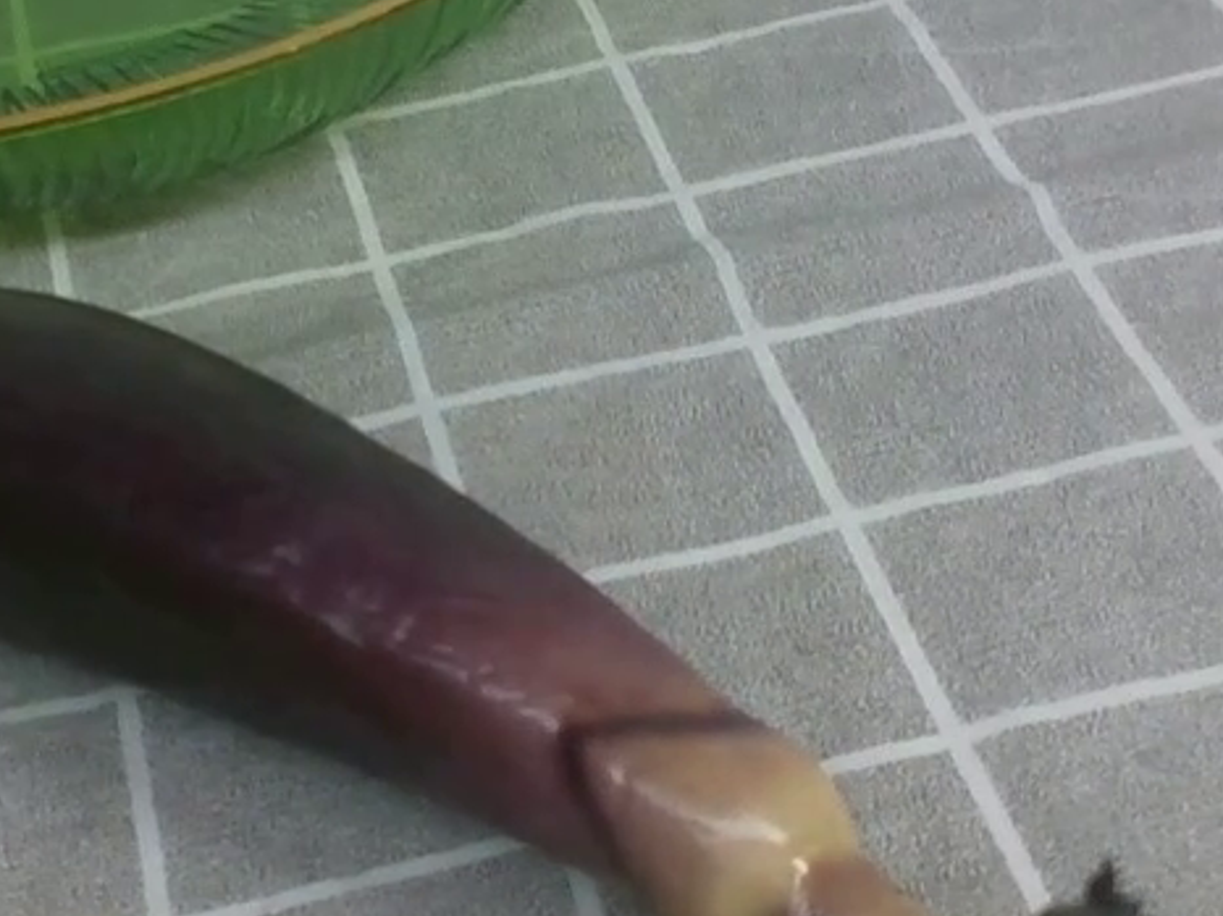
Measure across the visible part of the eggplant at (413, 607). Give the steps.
True size ≈ 3.3 cm
Opposite edges: (344, 763), (464, 497)
Size in the image = √((464 − 344)² + (763 − 497)²) = 292 px
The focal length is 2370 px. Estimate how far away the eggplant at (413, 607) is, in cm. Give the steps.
Distance = focal length × true size ÷ size in the image = 2370 × 3.3 ÷ 292 = 26.8 cm
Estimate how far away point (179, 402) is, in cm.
28.4
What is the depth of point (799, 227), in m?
0.35
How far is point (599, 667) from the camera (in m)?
0.26
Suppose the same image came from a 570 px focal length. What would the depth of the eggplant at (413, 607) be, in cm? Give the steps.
Distance = focal length × true size ÷ size in the image = 570 × 3.3 ÷ 292 = 6.4 cm
